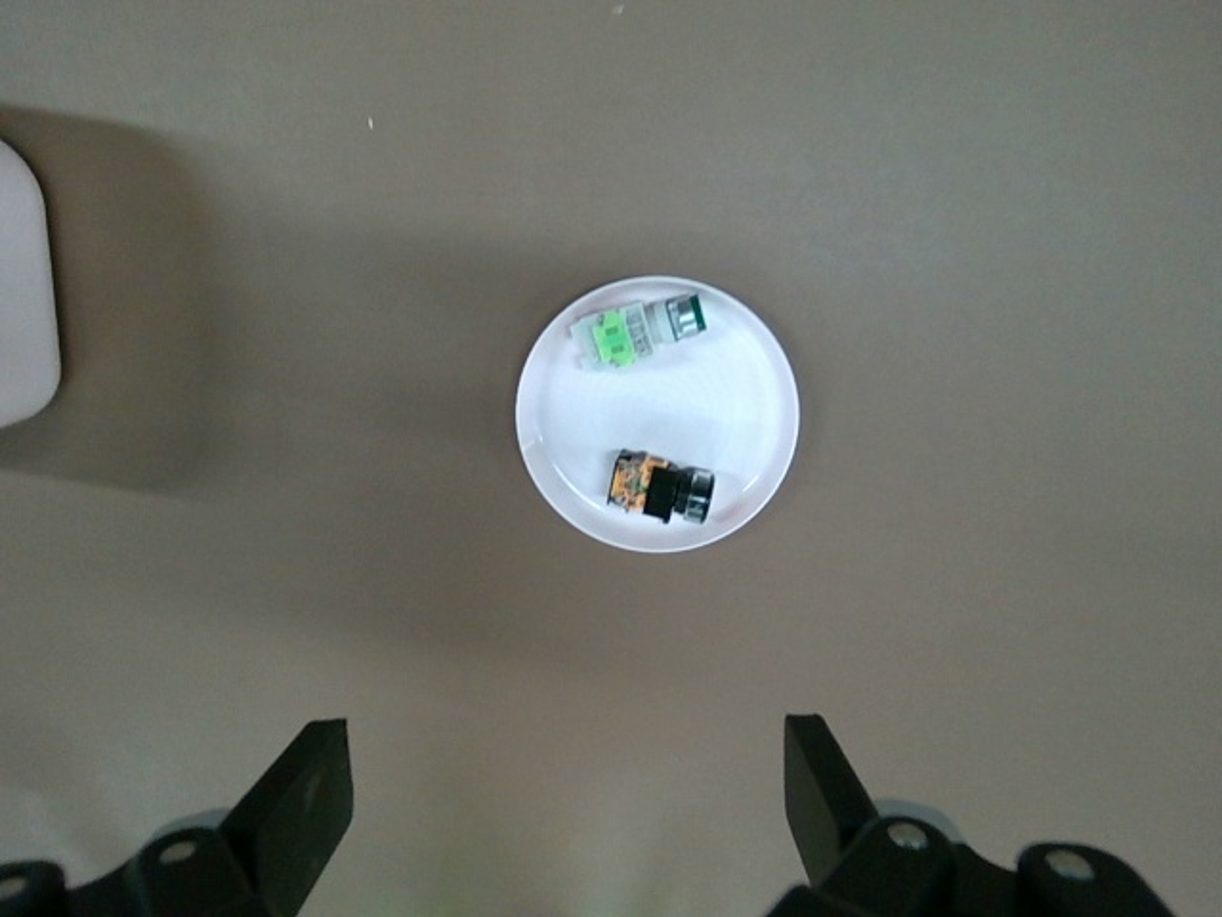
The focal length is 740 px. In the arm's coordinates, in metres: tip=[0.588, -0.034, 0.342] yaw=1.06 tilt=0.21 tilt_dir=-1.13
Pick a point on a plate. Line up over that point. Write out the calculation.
Plate: at (736, 411)
Spot straight below the gripper: (657, 405)
Gap right in the picture ≈ 0.051 m
Gap up in the picture ≈ -0.003 m
Picture right, in the arm's axes = (cos(yaw), sin(yaw)) = (cos(1.06), sin(1.06)) = (0.489, 0.872)
Picture up, in the arm's axes = (-sin(yaw), cos(yaw)) = (-0.872, 0.489)
Move = gap right × picture right + gap up × picture up = 0.051 × (0.489, 0.872) + (-0.003) × (-0.872, 0.489) = (0.028, 0.043) m
Target = tip + move = (0.588, -0.034) + (0.028, 0.043) = (0.616, 0.009) m
Distance to move = √(0.028² + 0.043²) = 0.051 m
Lined up before moving (within 0.02 m)? 0.051 ≥ 0.02, so no
